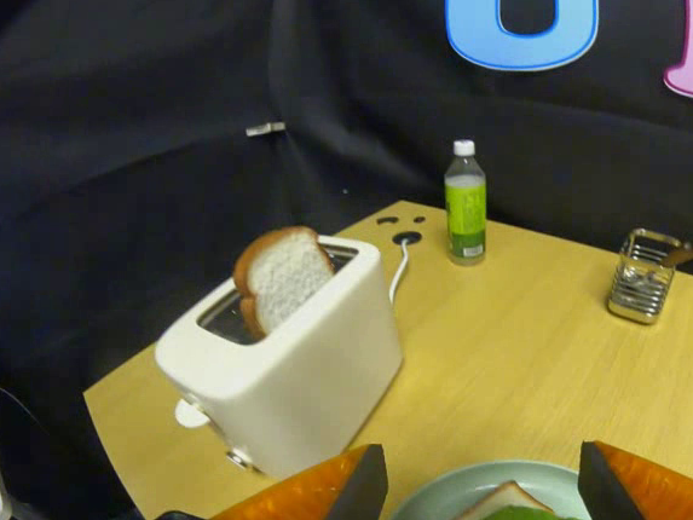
Compared with the green label at (465, 203), is the light wooden table at (536, 365) closer to the camera?
A) No
B) Yes
B
How much distance separates the camera from the white two-slot toaster at (288, 365)?
A) 0.275 meters
B) 0.165 meters
A
Find the depth of the brown crust at (257, 264).
A) 0.536 meters
B) 0.167 meters
C) 0.299 meters
D) 0.962 meters
C
I need to know: is pixel (569, 168) nearer the camera than pixel (286, 47) is?
A) Yes
B) No
A
depth from camera for pixel (426, 462)
A) 0.628 meters
B) 0.320 meters
B
